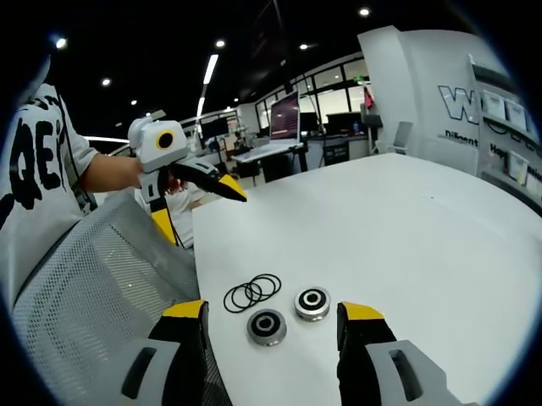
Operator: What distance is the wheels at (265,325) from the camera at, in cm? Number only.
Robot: 16
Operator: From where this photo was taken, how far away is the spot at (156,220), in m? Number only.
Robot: 0.21
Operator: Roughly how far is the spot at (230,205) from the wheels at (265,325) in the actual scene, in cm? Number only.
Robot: 40
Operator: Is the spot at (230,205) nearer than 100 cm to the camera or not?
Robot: yes
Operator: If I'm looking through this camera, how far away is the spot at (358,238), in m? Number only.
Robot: 0.29
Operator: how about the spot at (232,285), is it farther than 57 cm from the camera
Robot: no
